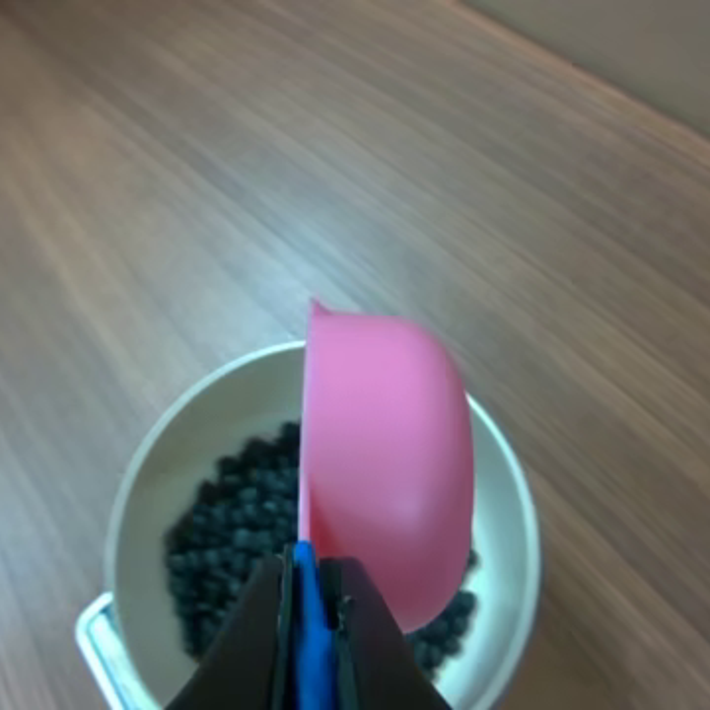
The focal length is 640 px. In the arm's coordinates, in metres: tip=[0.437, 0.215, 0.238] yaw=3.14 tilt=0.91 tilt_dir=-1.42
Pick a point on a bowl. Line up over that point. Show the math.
Bowl: pixel (233, 407)
Spot straight below the gripper: (415, 647)
Error right in the picture ~ -0.073 m
Error up in the picture ~ 0.101 m
Picture right, in the arm's axes = (cos(yaw), sin(yaw)) = (cos(3.14), sin(3.14)) = (-1.000, 0.002)
Picture up, in the arm's axes = (-sin(yaw), cos(yaw)) = (-0.002, -1.000)
Move = error right * picture right + error up * picture up = -0.073 * (-1.000, 0.002) + 0.101 * (-0.002, -1.000) = (0.073, -0.101) m
Target = tip + move = (0.437, 0.215) + (0.073, -0.101) = (0.510, 0.114) m
Length of the move = sqrt(0.073**2 + (-0.101)**2) = 0.125 m
Lined up before moving (within 0.02 m)? 0.125 >= 0.02, so no
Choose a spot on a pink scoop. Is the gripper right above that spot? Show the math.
Pink scoop: pixel (387, 434)
Spot straight below the gripper: (415, 647)
Error right in the picture ~ 0.011 m (measured in the arm's xy plane; from this camera angle, the point appears left of the landing spot)
Error up in the picture ~ 0.030 m
Picture right, in the arm's axes = (cos(yaw), sin(yaw)) = (cos(3.14), sin(3.14)) = (-1.000, 0.002)
Picture up, in the arm's axes = (-sin(yaw), cos(yaw)) = (-0.002, -1.000)
Move = error right * picture right + error up * picture up = 0.011 * (-1.000, 0.002) + 0.030 * (-0.002, -1.000) = (-0.011, -0.030) m
Target = tip + move = (0.437, 0.215) + (-0.011, -0.030) = (0.426, 0.185) m
Length of the move = sqrt((-0.011)**2 + (-0.030)**2) = 0.032 m
Lined up (within 0.02 m)? 0.032 >= 0.02, so no
